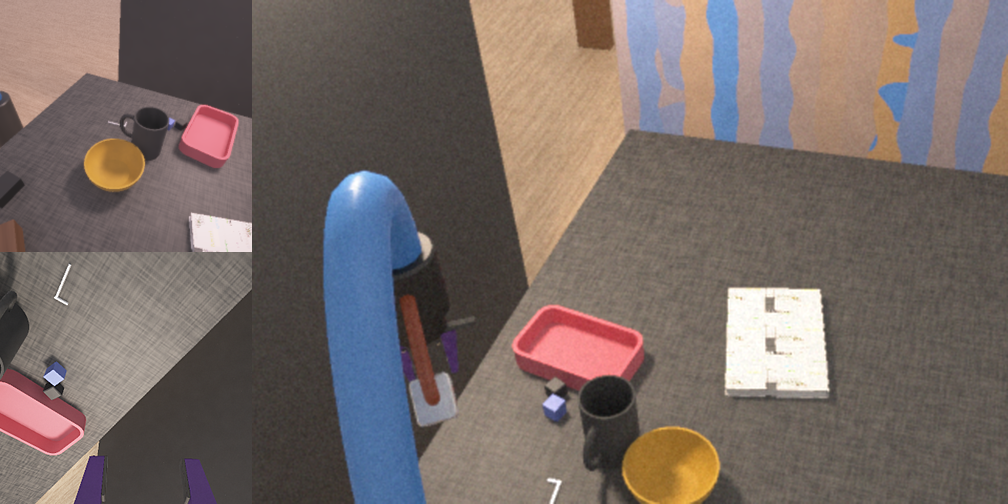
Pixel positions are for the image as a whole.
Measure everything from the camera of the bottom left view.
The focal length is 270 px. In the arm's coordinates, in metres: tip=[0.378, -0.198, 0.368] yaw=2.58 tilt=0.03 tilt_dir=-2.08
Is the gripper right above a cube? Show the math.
Cube: at (54, 373)
Where the gripper would land: (137, 274)
Offset right in the picture ≈ -0.115 m
Offset up in the picture ≈ -0.138 m
Picture right, in the arm's axes = (cos(yaw), sin(yaw)) = (cos(2.58), sin(2.58)) = (-0.846, 0.533)
Picture up, in the arm's axes = (-sin(yaw), cos(yaw)) = (-0.533, -0.846)
Move = offset right × picture right + offset up × picture up = -0.115 × (-0.846, 0.533) + (-0.138) × (-0.533, -0.846) = (0.171, 0.055) m
New position = tip + move = (0.378, -0.198) + (0.171, 0.055) = (0.549, -0.143) m
Distance to move = √(0.171² + 0.055²) = 0.180 m
Lined up (within 0.02 m)? 0.180 ≥ 0.02, so no
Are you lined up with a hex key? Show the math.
Hex key: at (62, 284)
Where the gripper would land: (137, 274)
Offset right in the picture ≈ -0.093 m
Offset up in the picture ≈ -0.014 m
Picture right, in the arm's axes = (cos(yaw), sin(yaw)) = (cos(2.58), sin(2.58)) = (-0.846, 0.533)
Picture up, in the arm's axes = (-sin(yaw), cos(yaw)) = (-0.533, -0.846)
Move = offset right × picture right + offset up × picture up = -0.093 × (-0.846, 0.533) + (-0.014) × (-0.533, -0.846) = (0.086, -0.038) m
New position = tip + move = (0.378, -0.198) + (0.086, -0.038) = (0.464, -0.236) m
Distance to move = √(0.086² + (-0.038)²) = 0.094 m
Lined up (within 0.02 m)? 0.094 ≥ 0.02, so no
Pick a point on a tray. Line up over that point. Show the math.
Tray: at (29, 414)
Where the gripper would land: (137, 274)
Offset right in the picture ≈ -0.182 m
Offset up in the picture ≈ -0.250 m
Picture right, in the arm's axes = (cos(yaw), sin(yaw)) = (cos(2.58), sin(2.58)) = (-0.846, 0.533)
Picture up, in the arm's axes = (-sin(yaw), cos(yaw)) = (-0.533, -0.846)
Move = offset right × picture right + offset up × picture up = -0.182 × (-0.846, 0.533) + (-0.250) × (-0.533, -0.846) = (0.287, 0.114) m
New position = tip + move = (0.378, -0.198) + (0.287, 0.114) = (0.665, -0.084) m
Distance to move = √(0.287² + 0.114²) = 0.309 m
Already lined up (within 0.02 m)? 0.309 ≥ 0.02, so no
